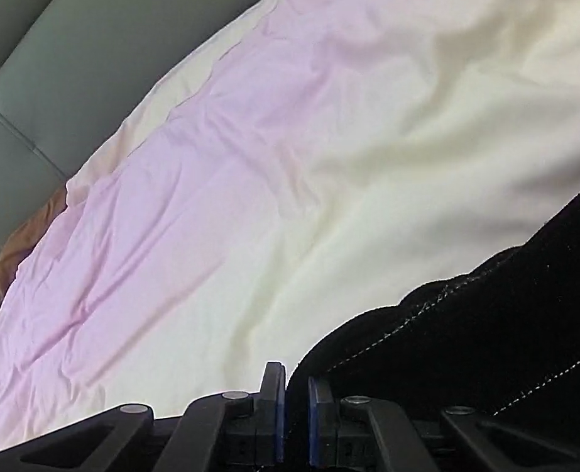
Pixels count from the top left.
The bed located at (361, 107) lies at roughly 30 cm from the camera.
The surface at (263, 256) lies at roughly 32 cm from the camera.
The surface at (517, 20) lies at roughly 24 cm from the camera.
